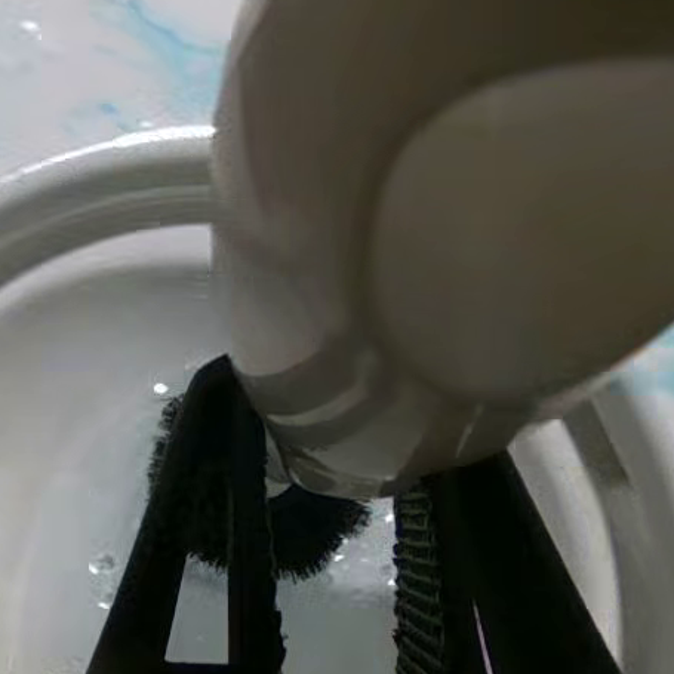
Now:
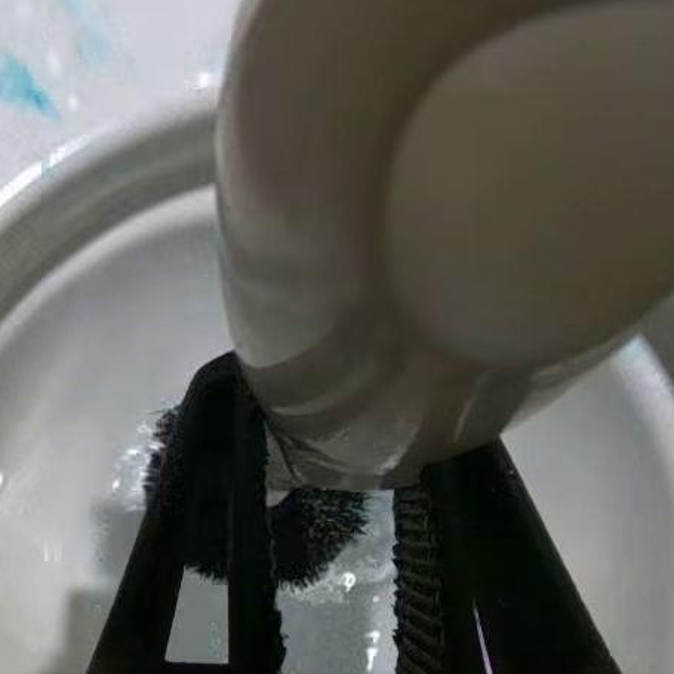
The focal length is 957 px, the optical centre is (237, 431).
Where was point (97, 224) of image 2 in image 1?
out of view
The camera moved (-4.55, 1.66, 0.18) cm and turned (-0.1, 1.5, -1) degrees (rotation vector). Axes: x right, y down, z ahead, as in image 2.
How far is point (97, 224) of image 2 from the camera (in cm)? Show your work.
In image 1: out of view, so can't triangulate
Estimated depth ~ 30.5 cm
